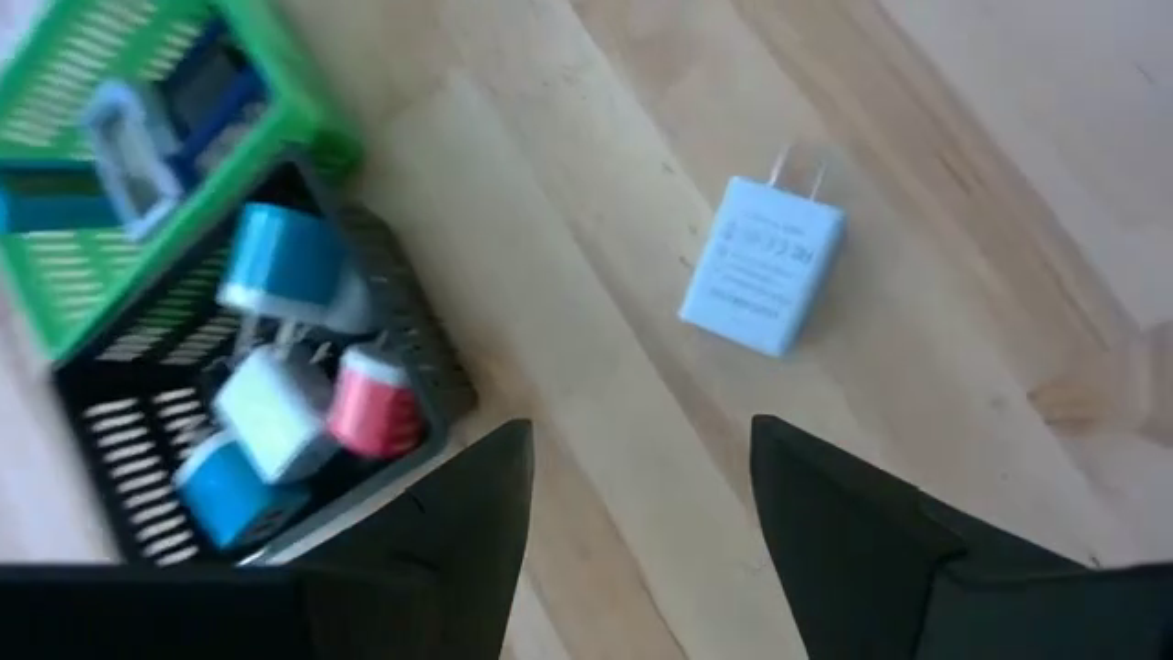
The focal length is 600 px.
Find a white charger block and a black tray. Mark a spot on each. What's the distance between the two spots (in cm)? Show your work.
White charger block: pixel (765, 266), depth ≈ 17.4 cm
Black tray: pixel (413, 358), depth ≈ 18.4 cm
Gap in the image plane ≈ 11.0 cm
Depth gap = 18.4 − 17.4 = 1.0 cm
Straight-line distance = √(gap in the image plane² + depth gap²) = √(11.0² + 1.0²) = 11.0 cm
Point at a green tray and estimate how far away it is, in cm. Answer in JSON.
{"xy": [275, 125], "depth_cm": 19.1}
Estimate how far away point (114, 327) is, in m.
0.226
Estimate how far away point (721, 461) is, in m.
0.202
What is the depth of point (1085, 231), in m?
0.167
